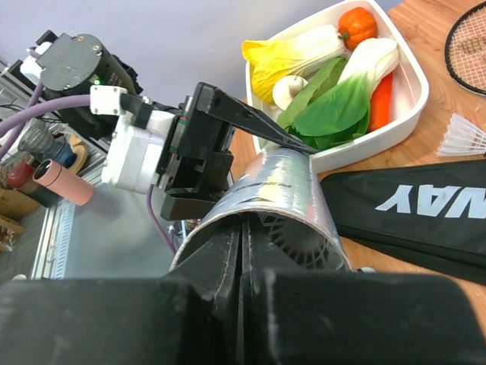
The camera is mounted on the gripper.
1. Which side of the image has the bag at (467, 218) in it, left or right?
right
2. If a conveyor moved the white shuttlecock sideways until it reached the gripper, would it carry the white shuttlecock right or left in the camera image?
left
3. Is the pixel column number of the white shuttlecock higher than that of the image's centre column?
yes
